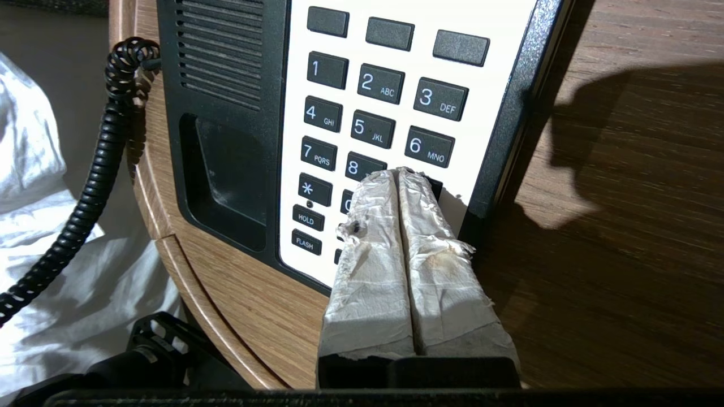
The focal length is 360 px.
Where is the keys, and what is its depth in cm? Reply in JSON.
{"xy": [373, 84], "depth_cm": 11.9}
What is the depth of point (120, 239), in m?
0.583
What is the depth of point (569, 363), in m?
0.150
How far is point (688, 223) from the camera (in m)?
0.120
